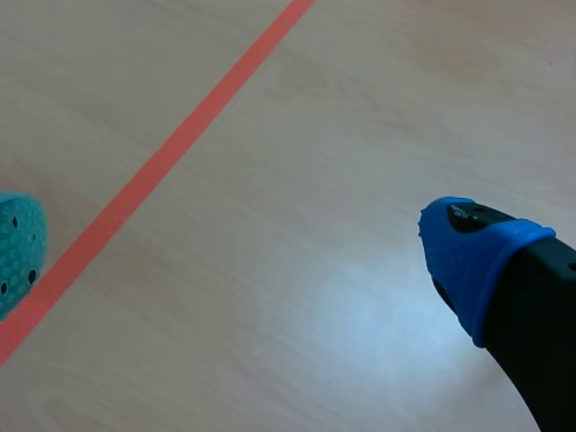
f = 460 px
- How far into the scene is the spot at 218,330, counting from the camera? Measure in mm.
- Estimated at 316 mm.
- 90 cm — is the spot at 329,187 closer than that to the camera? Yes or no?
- Yes.
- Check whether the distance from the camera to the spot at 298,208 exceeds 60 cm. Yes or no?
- No.
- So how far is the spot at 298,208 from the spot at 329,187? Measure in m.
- Roughly 0.033 m in a straight line.
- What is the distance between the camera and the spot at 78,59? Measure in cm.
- Around 42.1 cm.
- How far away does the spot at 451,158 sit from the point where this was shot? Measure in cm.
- Looks like 40.7 cm.
